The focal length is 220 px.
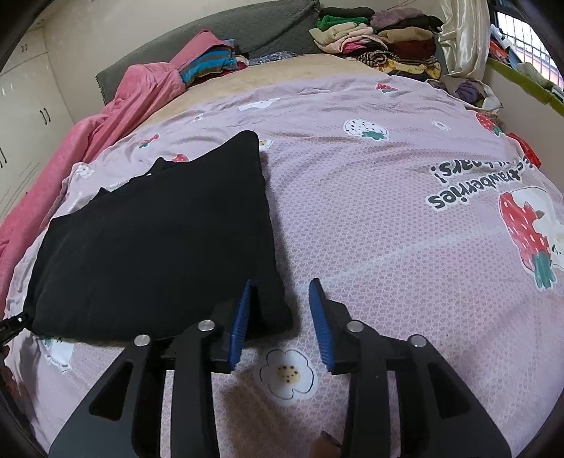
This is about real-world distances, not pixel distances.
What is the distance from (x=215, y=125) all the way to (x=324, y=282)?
35.7 cm

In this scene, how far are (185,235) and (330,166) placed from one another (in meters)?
0.15

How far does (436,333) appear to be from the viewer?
90 millimetres

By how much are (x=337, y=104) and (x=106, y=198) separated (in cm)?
41.3

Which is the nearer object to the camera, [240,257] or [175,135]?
[240,257]

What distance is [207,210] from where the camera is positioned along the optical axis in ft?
0.56

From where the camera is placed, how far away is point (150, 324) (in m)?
0.12

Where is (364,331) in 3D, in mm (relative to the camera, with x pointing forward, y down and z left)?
(72, 38, -32)

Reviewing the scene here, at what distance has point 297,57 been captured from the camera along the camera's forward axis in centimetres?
116.5

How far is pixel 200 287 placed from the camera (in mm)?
131

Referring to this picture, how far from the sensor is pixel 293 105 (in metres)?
0.36

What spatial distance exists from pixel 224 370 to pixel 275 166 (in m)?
0.21

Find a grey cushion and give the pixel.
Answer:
(225,28)

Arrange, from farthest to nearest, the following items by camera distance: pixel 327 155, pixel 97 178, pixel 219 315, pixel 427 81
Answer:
pixel 427 81 > pixel 97 178 > pixel 327 155 > pixel 219 315

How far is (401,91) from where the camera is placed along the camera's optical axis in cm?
35.7

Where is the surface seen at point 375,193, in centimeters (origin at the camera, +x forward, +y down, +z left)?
(17.7, -3.4, -8.4)

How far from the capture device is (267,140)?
0.28m

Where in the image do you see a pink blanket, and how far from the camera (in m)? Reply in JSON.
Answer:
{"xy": [116, 105], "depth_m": 0.861}
